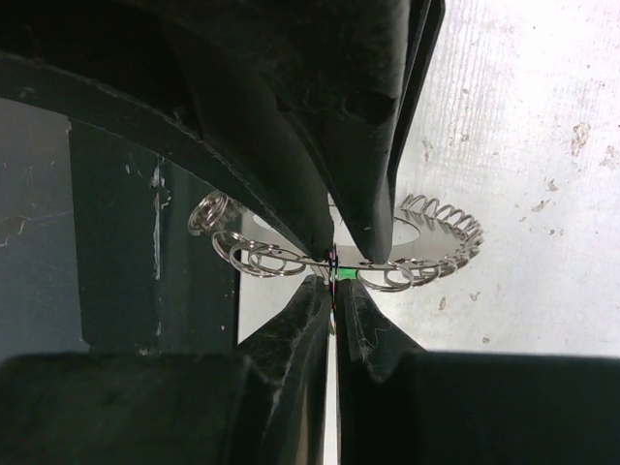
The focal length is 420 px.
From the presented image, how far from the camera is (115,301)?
0.359 metres

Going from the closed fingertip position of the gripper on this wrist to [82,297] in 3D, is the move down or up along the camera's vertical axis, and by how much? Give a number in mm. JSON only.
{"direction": "down", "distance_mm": 37}

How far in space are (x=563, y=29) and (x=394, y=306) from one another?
21.7 cm

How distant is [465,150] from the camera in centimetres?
27.9

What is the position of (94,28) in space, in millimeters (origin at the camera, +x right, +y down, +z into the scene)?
(-28, -27, 56)

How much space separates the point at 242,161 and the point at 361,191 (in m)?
0.026

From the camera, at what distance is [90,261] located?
35.3 cm

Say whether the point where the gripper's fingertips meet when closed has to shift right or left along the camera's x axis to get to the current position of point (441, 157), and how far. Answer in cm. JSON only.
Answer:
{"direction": "right", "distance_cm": 8.2}

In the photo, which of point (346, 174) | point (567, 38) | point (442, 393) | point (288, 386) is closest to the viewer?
point (442, 393)

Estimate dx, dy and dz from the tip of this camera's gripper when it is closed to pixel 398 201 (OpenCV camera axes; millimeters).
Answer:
(54, -39, 142)

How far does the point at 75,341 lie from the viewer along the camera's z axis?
37.7cm

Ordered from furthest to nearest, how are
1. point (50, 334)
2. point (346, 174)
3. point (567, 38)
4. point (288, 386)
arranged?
point (50, 334) > point (567, 38) > point (346, 174) > point (288, 386)

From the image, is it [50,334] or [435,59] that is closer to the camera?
[435,59]

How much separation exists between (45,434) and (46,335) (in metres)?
0.414

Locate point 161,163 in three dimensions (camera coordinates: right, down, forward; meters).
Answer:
(-0.109, -0.051, 0.320)

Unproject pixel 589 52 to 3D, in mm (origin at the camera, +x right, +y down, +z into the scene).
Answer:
(176, -114, 250)

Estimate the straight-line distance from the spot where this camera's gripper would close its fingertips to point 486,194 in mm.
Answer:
182

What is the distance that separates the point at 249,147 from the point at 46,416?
0.214ft

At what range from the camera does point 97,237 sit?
34.6 centimetres

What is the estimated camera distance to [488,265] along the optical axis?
0.297 m

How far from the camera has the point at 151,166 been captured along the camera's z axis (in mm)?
321

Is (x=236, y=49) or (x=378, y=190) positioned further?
(x=378, y=190)

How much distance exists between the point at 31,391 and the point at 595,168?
1.050 feet

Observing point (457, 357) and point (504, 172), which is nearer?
point (457, 357)

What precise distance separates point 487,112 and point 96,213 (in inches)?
11.80

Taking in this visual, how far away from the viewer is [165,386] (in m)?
0.034

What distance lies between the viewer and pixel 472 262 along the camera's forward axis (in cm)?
29.9
